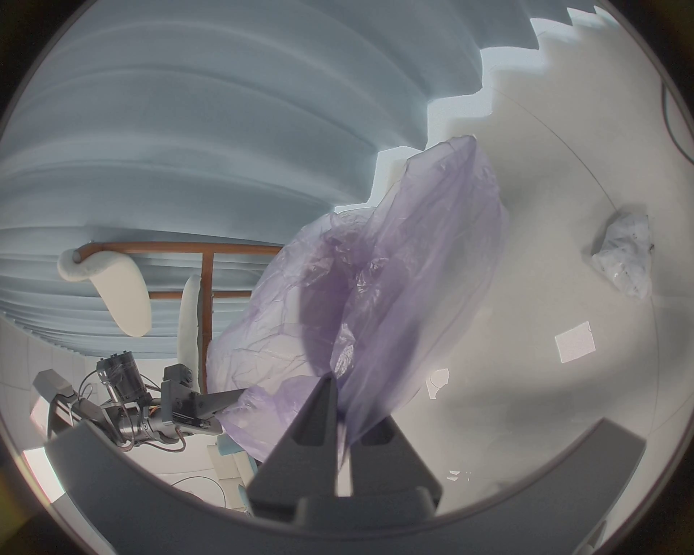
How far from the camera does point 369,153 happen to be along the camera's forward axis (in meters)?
0.42

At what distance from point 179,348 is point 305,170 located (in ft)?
1.43

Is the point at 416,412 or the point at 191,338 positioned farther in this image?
the point at 416,412

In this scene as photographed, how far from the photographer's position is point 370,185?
0.46 metres

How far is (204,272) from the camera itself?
41.2 cm

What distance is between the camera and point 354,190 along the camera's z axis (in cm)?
44.6

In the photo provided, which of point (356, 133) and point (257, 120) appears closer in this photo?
point (257, 120)

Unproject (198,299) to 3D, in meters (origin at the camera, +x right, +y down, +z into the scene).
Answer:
(-0.318, 0.049, 0.337)

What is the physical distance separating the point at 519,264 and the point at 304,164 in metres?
0.43

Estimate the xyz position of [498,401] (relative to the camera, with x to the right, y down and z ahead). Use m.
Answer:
(0.263, 0.215, 0.229)

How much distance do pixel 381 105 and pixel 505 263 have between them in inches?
13.74

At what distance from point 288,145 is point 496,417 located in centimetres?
63.5

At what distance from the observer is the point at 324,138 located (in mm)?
345

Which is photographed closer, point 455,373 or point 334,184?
point 455,373

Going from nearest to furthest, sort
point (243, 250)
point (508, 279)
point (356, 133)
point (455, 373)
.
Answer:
point (508, 279) < point (455, 373) < point (356, 133) < point (243, 250)

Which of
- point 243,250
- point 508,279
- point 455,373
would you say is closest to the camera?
point 508,279

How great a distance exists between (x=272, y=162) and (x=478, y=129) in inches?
15.95

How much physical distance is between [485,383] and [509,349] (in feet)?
0.25

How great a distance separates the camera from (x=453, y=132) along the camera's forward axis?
295 mm

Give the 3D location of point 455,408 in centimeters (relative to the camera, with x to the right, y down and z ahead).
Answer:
(21.6, 25.8, 29.0)

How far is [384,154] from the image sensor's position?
17.02 inches

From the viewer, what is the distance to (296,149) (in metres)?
0.32

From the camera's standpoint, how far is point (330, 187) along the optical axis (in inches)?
16.25
